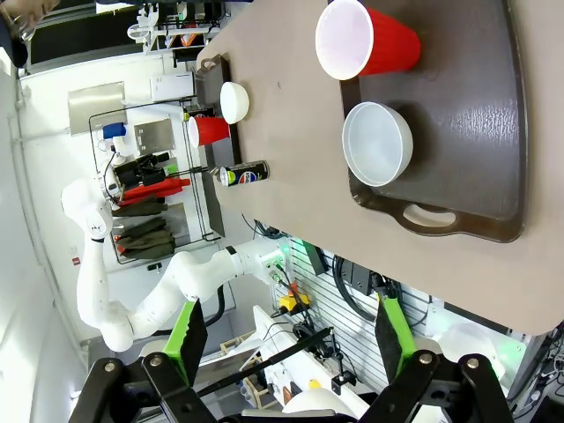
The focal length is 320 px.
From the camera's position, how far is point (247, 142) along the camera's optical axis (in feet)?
2.868

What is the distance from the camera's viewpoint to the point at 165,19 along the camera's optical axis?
2406 mm

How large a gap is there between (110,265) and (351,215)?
4292 millimetres

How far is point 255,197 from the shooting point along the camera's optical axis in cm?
92.6

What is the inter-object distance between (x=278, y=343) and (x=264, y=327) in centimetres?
17.3

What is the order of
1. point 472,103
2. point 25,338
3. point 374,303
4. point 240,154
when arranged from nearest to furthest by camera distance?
point 472,103
point 374,303
point 240,154
point 25,338

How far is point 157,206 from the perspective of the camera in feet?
12.871

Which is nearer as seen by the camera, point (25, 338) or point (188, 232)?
point (25, 338)

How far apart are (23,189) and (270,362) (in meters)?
4.182

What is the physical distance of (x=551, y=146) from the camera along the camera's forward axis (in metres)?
0.239

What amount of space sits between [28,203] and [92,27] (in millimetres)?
2449

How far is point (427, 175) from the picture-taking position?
0.398 meters

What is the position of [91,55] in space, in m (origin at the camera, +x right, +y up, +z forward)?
(-2.492, 2.111, 3.241)

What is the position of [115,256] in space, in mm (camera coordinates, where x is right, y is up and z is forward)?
(-2312, -520, 3968)

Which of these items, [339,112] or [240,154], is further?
[240,154]

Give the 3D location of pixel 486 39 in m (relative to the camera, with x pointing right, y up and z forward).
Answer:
(0.226, 0.198, 0.261)

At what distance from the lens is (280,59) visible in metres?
0.624

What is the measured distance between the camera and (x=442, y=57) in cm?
32.1

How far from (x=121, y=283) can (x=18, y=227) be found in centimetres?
167.7

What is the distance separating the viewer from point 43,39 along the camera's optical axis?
284.3cm

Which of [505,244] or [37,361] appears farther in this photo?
[37,361]

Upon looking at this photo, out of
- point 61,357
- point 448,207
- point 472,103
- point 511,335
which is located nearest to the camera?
point 472,103

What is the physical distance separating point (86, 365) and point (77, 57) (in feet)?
14.450
